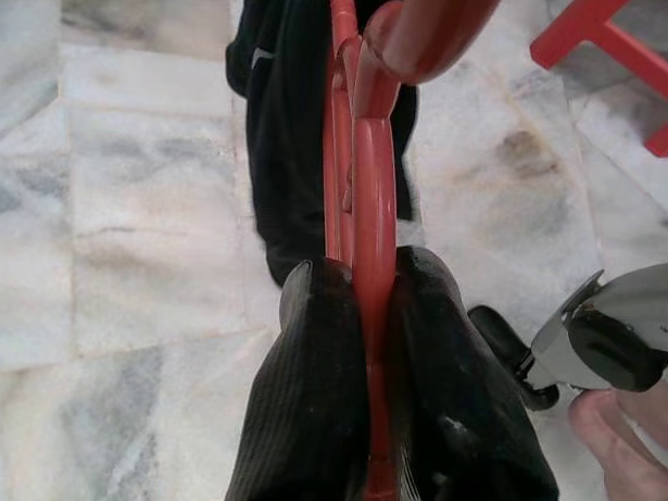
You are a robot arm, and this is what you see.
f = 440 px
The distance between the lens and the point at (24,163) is 28.8 inches.
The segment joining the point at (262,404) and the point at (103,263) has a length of 29.2 inches.
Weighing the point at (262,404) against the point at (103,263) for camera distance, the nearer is the point at (262,404).
